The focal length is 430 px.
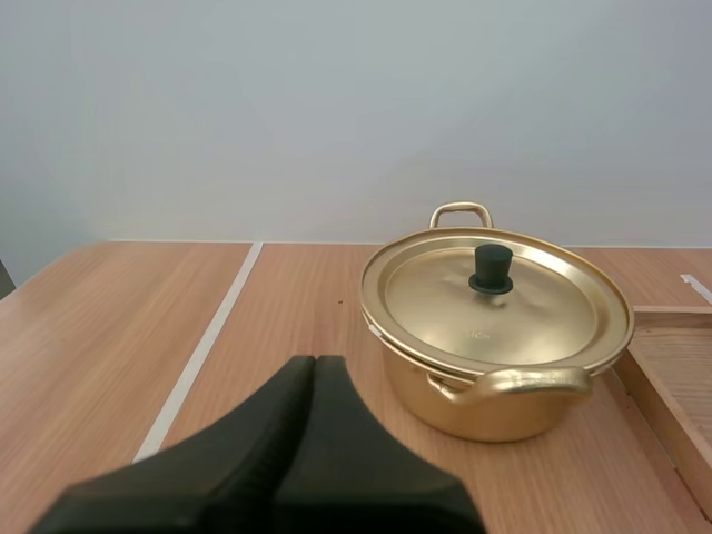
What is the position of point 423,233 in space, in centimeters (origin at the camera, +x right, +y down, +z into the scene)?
(4.7, -2.6, 34.6)

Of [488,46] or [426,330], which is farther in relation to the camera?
[488,46]

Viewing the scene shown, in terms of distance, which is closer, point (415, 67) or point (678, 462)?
point (678, 462)

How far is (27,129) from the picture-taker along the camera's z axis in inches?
17.61

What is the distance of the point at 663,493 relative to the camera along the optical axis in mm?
236

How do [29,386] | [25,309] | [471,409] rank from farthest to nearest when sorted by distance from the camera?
[25,309] > [29,386] > [471,409]

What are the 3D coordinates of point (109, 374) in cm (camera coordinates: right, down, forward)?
(-18.8, 8.0, 31.6)

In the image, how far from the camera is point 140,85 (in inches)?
16.56

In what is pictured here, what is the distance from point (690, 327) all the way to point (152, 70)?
528 mm

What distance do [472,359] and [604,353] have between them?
7.0cm

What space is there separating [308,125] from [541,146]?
0.772 feet

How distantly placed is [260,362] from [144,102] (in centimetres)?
29.4

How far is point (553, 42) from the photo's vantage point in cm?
38.6

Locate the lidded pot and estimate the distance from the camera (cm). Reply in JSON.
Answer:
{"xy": [474, 403], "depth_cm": 21.2}

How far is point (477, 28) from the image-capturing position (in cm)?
38.4

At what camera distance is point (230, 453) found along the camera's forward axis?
0.217 feet

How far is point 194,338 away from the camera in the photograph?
352 millimetres

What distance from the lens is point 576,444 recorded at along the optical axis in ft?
0.864
